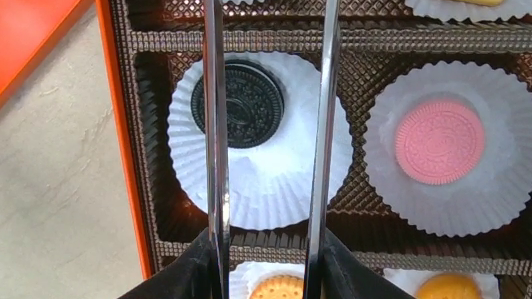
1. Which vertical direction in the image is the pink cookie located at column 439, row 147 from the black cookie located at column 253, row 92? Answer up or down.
Down.
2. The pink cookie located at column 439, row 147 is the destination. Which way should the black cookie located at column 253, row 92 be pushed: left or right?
Right.
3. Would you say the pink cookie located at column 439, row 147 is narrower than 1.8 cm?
No.
